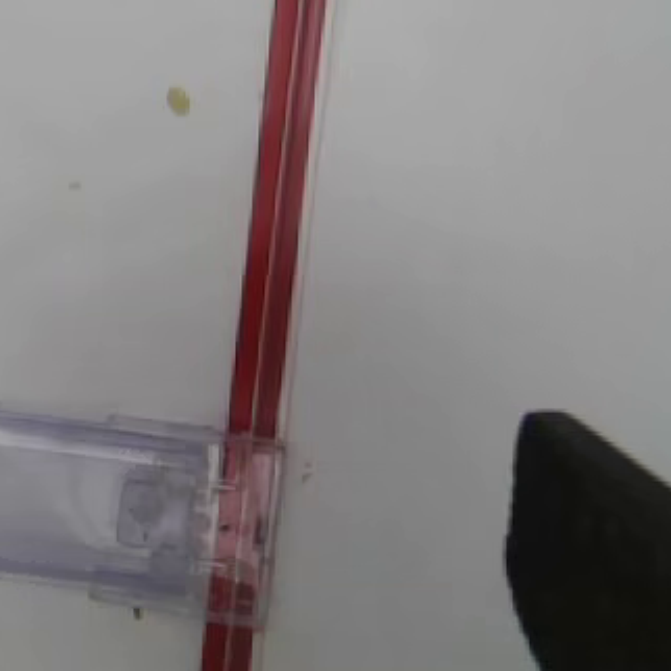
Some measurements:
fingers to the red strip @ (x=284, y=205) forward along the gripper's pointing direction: 3.6 inches
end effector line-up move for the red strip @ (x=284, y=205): Right 0.8 inches, up 0.0 inches
